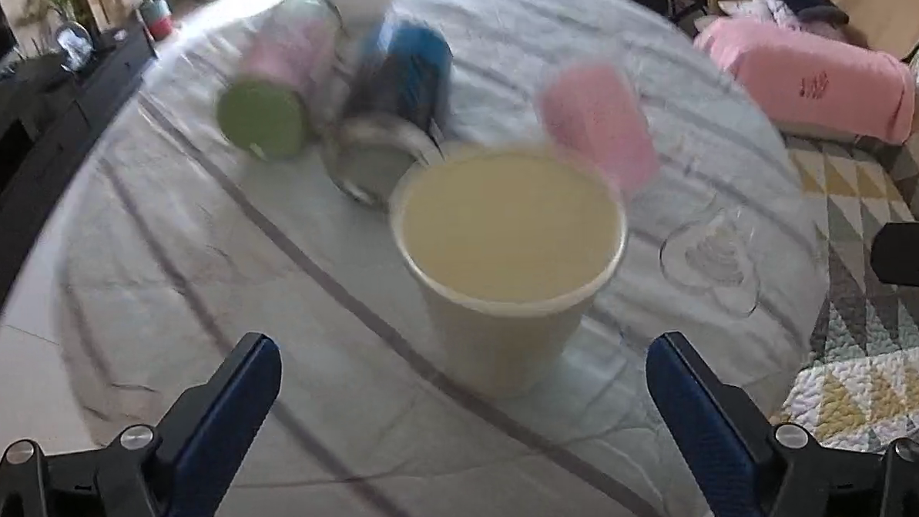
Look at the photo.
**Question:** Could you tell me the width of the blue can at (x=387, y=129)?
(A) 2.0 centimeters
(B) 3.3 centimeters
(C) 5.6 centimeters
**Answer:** (C) 5.6 centimeters

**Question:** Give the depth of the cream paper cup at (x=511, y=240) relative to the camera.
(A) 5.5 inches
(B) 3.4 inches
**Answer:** (A) 5.5 inches

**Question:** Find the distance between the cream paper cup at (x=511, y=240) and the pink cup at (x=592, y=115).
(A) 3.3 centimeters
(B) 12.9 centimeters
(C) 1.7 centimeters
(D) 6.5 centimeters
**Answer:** (B) 12.9 centimeters

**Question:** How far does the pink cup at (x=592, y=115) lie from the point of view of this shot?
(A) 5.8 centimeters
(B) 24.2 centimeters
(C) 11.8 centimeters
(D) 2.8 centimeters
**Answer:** (B) 24.2 centimeters

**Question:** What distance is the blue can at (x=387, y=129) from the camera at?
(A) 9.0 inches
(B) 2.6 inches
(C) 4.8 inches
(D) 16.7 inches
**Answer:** (A) 9.0 inches

